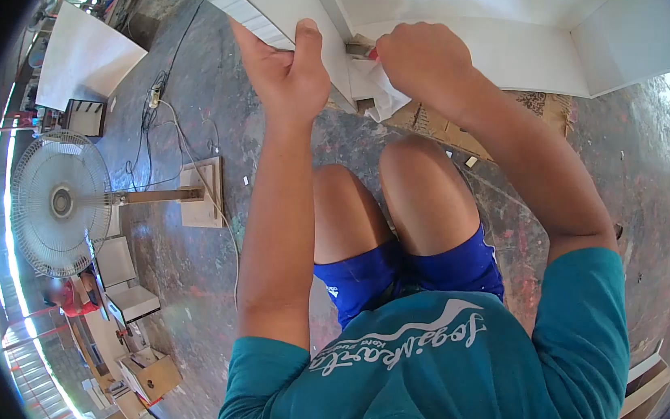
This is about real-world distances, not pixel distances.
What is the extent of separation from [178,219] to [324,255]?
1119mm

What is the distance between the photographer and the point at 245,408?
19.7cm

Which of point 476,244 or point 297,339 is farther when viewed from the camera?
point 476,244

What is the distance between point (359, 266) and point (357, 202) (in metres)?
0.12

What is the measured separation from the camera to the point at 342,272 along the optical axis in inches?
19.01

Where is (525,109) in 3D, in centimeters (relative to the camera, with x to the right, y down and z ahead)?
(18.1, -9.9, 17.4)

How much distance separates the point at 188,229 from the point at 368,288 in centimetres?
108.1

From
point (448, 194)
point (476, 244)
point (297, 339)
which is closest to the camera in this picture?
point (297, 339)

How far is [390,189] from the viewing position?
1.409 ft

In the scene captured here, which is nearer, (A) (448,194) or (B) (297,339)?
(B) (297,339)

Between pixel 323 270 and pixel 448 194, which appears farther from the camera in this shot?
pixel 323 270

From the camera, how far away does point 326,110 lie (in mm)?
831

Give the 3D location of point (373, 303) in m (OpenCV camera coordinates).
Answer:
(0.077, 0.191, 0.480)

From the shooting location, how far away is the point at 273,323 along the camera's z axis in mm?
290

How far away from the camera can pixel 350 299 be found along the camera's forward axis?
495mm

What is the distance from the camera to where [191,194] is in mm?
1017

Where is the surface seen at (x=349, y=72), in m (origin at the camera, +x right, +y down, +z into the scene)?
(0.019, -0.217, 0.352)

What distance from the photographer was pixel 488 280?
0.42 meters

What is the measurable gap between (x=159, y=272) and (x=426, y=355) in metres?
1.77

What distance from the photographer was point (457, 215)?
0.39 meters

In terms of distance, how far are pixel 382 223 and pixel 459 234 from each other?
159mm

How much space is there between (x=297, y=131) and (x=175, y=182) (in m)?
1.31

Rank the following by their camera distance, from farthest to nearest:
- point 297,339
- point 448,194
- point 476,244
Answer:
1. point 476,244
2. point 448,194
3. point 297,339
